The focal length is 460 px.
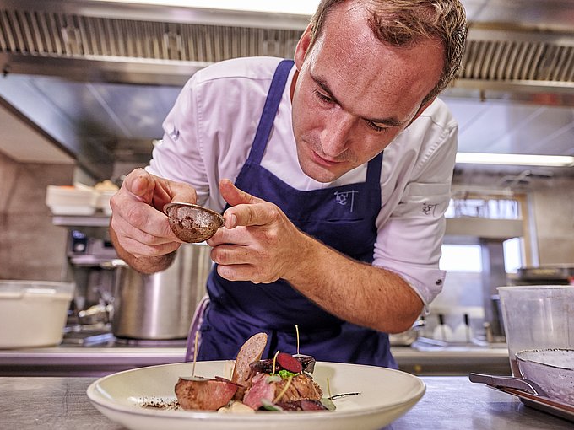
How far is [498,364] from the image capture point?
8.11ft

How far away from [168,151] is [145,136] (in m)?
3.98

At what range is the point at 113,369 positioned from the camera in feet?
7.39

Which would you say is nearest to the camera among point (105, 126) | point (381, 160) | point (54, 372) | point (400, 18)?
point (400, 18)

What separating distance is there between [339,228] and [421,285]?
0.30 metres

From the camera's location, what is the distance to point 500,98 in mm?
2890

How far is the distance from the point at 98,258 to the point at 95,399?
15.4 feet

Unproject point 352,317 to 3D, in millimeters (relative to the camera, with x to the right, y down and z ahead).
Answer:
(172, 270, 1218)

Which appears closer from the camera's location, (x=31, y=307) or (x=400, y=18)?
(x=400, y=18)

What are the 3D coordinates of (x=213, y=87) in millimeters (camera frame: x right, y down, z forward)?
(-214, -371, 1342)

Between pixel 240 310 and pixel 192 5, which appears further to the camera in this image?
pixel 192 5

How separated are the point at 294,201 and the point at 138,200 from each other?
518mm

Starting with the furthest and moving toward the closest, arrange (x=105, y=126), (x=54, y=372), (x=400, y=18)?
(x=105, y=126)
(x=54, y=372)
(x=400, y=18)

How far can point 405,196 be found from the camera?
56.2 inches

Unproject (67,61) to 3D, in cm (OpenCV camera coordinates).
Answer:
(-123, -86, 259)

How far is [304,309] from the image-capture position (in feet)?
4.48

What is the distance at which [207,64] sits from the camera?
107 inches

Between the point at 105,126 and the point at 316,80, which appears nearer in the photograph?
the point at 316,80

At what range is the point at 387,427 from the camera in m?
0.71

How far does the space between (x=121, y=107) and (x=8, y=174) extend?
1758 millimetres

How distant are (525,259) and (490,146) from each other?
7.14ft

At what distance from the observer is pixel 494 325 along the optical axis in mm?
3387

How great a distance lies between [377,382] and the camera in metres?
0.79
